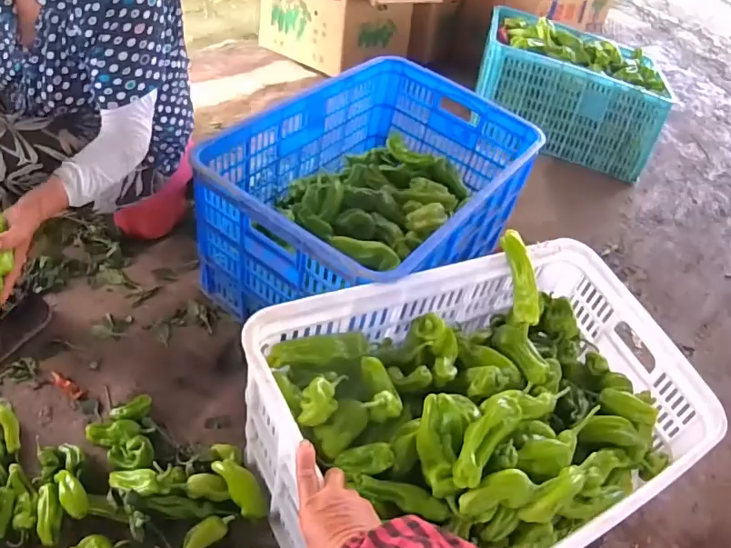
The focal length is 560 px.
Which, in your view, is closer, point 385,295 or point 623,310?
point 385,295

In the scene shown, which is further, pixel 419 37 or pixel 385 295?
pixel 419 37

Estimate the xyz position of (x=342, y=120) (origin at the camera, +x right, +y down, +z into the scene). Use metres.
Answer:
(-0.049, -0.344, 1.216)

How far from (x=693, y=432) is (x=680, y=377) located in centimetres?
8.9

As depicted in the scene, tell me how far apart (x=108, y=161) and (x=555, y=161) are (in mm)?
1306

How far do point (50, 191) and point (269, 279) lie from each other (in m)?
0.385

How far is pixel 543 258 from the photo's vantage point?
89.3 centimetres

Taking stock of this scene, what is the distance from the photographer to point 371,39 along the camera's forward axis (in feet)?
5.735

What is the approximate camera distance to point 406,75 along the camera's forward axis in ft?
3.939

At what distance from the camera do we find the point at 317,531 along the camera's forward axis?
47.1 cm

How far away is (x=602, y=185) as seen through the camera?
1602 millimetres

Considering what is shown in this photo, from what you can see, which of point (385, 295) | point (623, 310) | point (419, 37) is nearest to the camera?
point (385, 295)

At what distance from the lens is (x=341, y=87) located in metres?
1.159

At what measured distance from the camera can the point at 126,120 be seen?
76.5 cm

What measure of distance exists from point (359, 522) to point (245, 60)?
1793 millimetres

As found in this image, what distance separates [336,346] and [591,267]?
17.82 inches

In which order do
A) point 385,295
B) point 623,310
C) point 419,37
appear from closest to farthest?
point 385,295 → point 623,310 → point 419,37

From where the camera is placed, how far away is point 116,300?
1.046 m

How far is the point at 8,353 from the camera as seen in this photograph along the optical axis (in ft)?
2.914

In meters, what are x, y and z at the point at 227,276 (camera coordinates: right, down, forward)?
(-0.247, 0.003, 0.985)

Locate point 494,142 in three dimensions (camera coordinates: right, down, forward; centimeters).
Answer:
(28.7, -29.5, 120.1)

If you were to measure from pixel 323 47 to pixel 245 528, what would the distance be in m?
1.458
